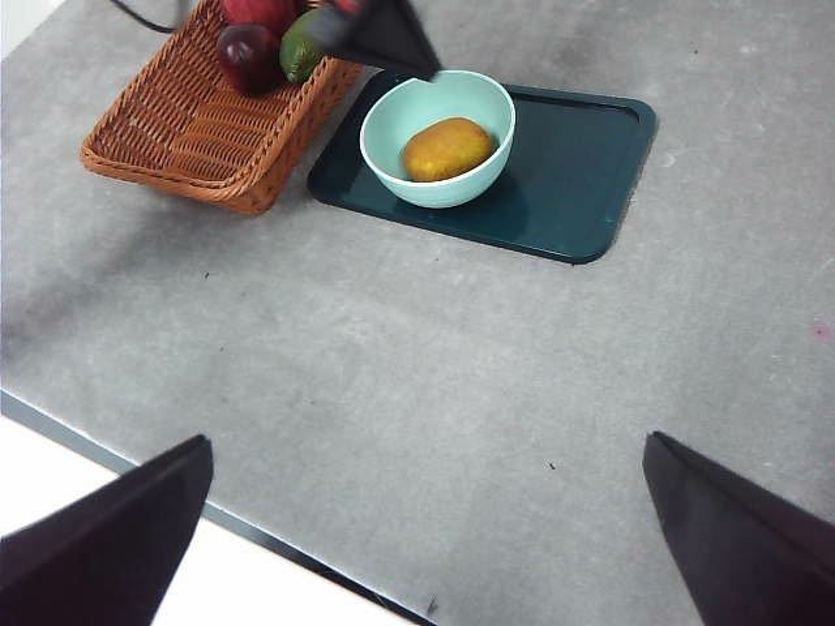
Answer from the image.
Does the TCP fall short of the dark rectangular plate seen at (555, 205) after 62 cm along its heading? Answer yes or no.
no
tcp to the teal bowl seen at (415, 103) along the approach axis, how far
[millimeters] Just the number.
407
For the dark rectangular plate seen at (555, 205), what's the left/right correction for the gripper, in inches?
3.9 to the right
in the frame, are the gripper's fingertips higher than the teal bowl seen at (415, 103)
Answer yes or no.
no
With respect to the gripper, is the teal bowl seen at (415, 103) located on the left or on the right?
left
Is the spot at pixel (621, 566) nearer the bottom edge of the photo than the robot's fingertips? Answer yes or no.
yes
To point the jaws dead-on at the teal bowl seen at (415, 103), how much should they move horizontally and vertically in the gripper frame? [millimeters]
10 to the left and 56 up
